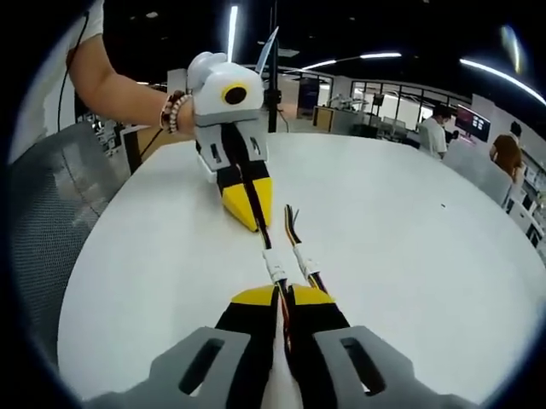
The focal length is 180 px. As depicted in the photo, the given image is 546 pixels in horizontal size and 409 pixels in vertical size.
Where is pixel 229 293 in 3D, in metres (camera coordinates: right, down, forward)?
(-0.036, 0.063, 0.119)

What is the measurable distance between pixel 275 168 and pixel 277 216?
14.0cm

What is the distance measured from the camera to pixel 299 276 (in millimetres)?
136

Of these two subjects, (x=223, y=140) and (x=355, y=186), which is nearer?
(x=223, y=140)

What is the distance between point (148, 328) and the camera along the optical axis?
0.265ft

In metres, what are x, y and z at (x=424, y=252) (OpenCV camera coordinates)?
(0.167, 0.051, 0.153)

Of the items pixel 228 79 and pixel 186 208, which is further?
pixel 186 208

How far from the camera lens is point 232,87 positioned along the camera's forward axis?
0.141 m

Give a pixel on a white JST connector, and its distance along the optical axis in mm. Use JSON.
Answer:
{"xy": [275, 264], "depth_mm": 141}

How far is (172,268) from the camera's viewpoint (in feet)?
0.426

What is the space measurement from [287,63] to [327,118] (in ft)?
8.438

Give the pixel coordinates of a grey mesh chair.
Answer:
[51,230]

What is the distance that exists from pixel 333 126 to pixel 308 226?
15.198 feet

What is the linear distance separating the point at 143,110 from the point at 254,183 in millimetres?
221

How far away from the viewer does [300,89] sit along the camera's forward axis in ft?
16.125

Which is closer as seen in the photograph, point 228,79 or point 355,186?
point 228,79

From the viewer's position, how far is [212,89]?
0.137 meters

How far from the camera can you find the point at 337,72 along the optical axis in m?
4.666

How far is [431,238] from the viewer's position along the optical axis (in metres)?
0.172
